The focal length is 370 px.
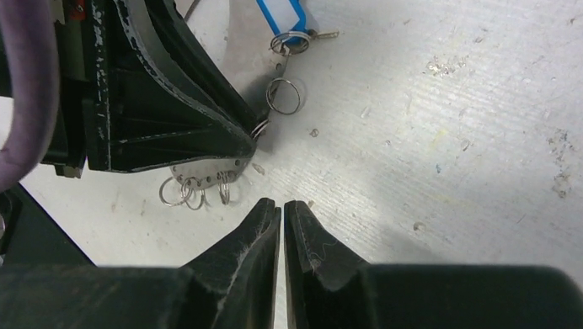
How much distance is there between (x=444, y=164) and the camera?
0.598 ft

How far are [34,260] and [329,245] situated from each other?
39.1 centimetres

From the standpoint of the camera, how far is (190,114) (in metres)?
0.179

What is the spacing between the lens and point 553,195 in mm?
161

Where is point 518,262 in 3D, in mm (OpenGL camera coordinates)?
(104, -45, -167)

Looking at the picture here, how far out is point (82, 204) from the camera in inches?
12.93

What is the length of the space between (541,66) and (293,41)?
12.9cm

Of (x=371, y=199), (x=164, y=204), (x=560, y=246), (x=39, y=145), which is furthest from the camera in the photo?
(x=164, y=204)

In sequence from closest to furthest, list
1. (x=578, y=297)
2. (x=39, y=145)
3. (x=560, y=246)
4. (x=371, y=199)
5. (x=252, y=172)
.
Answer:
(x=578, y=297) → (x=39, y=145) → (x=560, y=246) → (x=371, y=199) → (x=252, y=172)

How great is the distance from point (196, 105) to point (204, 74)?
2.7 centimetres

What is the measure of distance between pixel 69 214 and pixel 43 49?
1.071 feet

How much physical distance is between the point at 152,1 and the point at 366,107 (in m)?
0.118

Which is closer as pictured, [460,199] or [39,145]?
[39,145]

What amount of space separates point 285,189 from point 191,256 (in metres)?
0.093

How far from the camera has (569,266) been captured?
0.158 metres

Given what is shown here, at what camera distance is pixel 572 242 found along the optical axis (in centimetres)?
15.7

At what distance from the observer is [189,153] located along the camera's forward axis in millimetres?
197

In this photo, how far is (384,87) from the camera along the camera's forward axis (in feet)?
0.645

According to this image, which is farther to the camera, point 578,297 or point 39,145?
point 39,145

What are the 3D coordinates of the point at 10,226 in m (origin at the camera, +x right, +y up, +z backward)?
(-0.297, -0.066, -0.381)

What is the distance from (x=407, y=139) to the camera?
191mm

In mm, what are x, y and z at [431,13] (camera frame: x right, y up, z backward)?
(71, 77, -185)

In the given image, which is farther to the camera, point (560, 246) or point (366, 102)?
point (366, 102)
